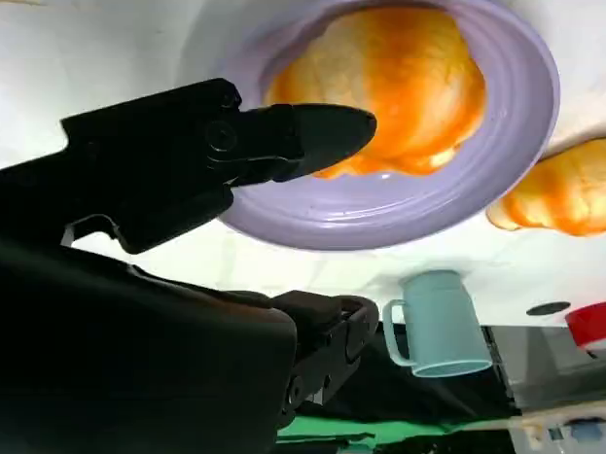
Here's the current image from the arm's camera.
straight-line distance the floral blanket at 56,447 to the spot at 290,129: not in frame
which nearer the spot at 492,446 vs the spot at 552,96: the spot at 552,96
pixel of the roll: 403,83
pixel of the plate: 382,214
